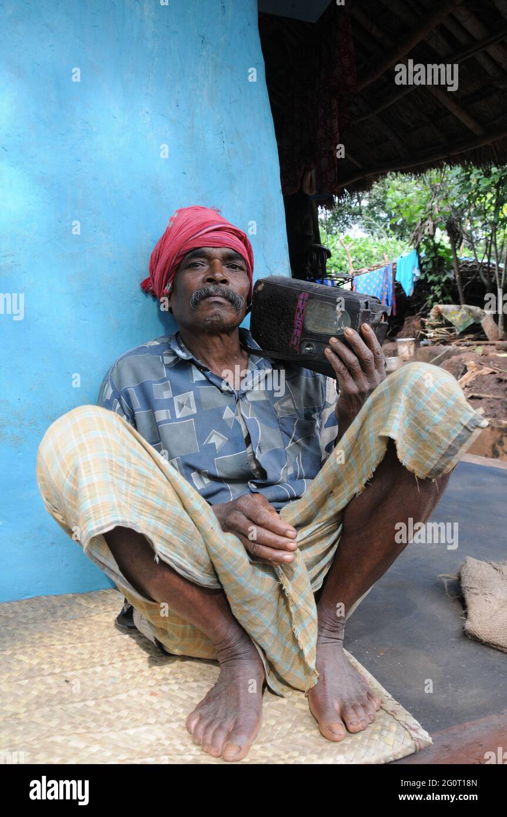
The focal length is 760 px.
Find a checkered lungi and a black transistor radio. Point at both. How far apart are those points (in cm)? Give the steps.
Checkered lungi: at (194, 536), depth ≈ 119.9 cm
Black transistor radio: at (308, 320), depth ≈ 144.5 cm
Difference across the image ≈ 42.1 cm
Depth difference = 144.5 - 119.9 = 24.6 cm
Straight-line distance = √(difference across the image² + depth difference²) = √(42.1² + 24.6²) = 48.8 cm
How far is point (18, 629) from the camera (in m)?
1.472
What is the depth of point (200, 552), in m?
1.207
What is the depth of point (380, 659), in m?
1.398
